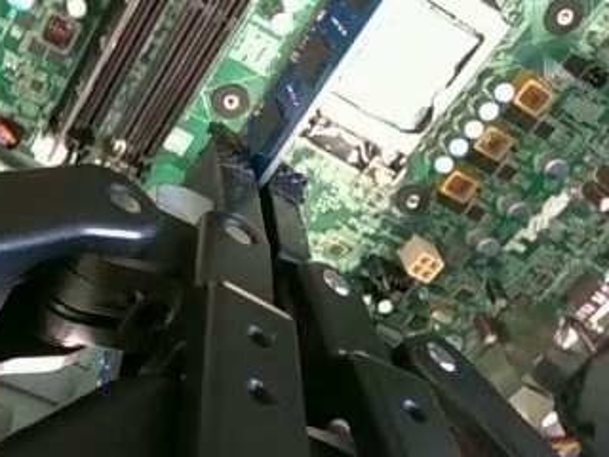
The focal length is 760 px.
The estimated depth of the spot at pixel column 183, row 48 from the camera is 226 millimetres.
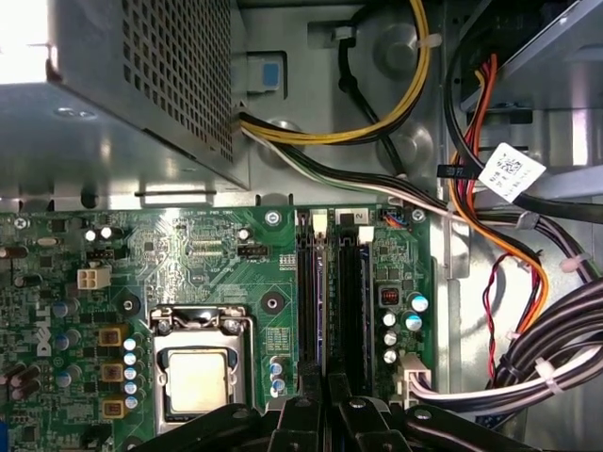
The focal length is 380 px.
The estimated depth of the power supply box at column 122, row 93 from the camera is 67 millimetres.
